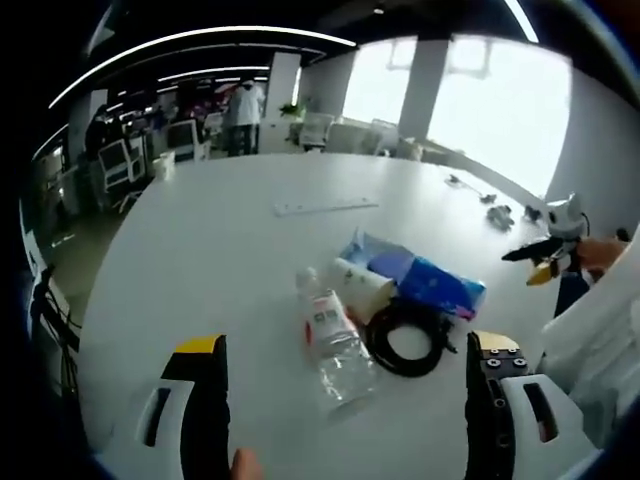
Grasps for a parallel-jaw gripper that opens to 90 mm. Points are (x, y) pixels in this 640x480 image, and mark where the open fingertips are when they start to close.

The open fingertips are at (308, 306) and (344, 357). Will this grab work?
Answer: No

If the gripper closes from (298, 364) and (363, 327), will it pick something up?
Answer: Yes

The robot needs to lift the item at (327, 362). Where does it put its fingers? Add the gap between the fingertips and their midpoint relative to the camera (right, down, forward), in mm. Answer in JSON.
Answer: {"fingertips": [[292, 339], [354, 321]], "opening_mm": 79, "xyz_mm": [-18, 96, 230]}

